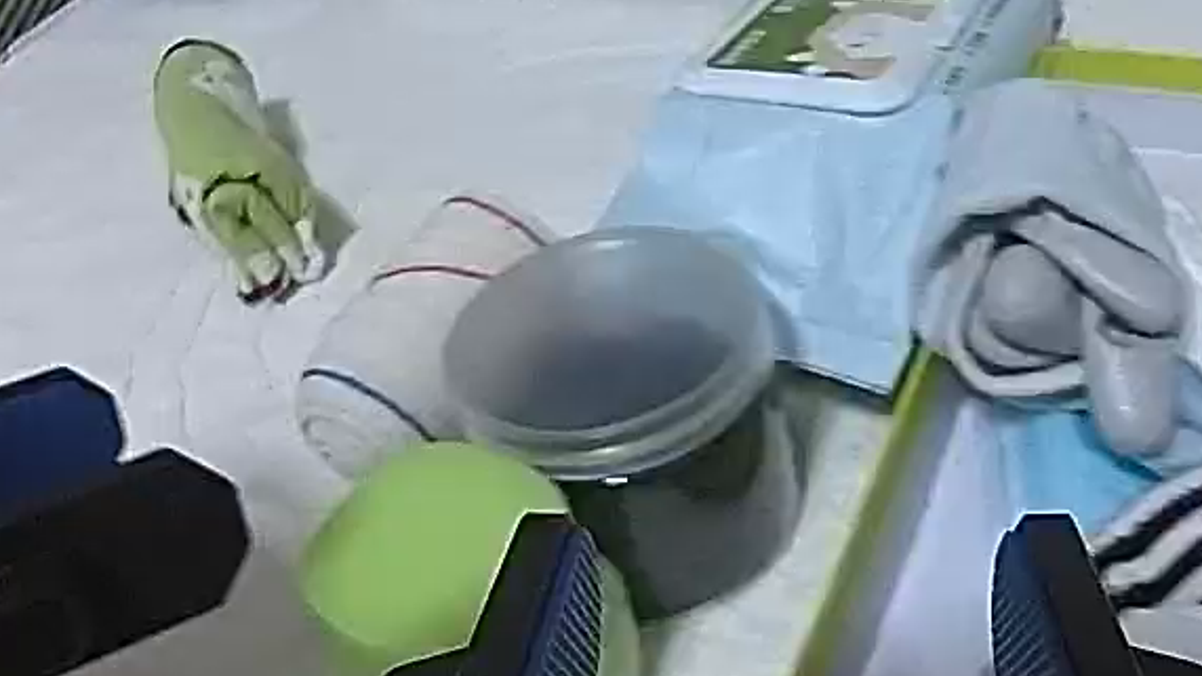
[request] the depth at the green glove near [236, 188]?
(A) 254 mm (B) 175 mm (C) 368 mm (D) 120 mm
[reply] C
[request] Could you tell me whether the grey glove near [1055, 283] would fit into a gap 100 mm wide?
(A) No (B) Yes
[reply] B
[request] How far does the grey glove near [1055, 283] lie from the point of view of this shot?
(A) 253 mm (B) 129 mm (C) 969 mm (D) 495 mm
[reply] A
